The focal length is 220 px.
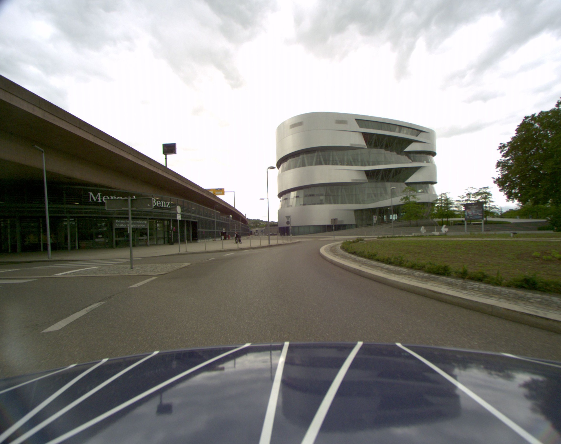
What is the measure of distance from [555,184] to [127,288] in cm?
6155

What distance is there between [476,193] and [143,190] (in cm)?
8117

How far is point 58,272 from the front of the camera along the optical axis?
34.8 feet

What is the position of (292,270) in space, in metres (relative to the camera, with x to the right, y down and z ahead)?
(0.51, 2.05, 9.08)

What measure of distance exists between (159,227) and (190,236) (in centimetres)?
885

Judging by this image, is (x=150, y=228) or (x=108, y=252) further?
(x=150, y=228)

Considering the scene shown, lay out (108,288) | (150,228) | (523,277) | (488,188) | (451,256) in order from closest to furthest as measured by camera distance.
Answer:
1. (523,277)
2. (108,288)
3. (451,256)
4. (150,228)
5. (488,188)

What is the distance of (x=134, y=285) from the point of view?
25.0 ft

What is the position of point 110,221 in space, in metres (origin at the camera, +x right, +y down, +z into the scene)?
(-23.62, 0.05, 31.11)

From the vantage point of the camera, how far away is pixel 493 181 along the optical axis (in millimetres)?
46437

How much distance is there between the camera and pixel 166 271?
9.94m

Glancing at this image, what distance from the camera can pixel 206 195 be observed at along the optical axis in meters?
50.4

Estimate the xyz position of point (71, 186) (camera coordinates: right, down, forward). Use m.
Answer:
(-22.75, -3.77, 24.67)

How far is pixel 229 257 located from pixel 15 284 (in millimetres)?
9011

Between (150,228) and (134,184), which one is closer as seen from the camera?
(134,184)

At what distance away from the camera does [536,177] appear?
3814 cm

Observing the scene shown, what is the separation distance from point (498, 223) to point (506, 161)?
20.5 metres

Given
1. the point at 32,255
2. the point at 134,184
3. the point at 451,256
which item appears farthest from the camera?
the point at 134,184

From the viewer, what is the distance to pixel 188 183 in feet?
133

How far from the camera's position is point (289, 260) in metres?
11.6

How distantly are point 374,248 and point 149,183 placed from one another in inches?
1439

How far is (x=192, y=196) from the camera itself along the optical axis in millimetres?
49546
